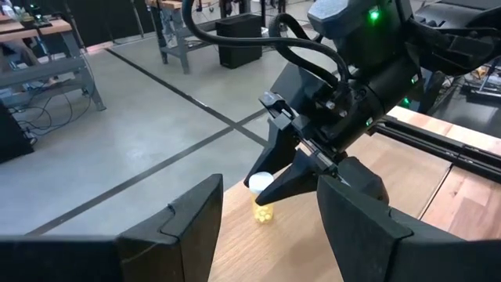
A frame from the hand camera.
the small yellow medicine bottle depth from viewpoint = 10 inches
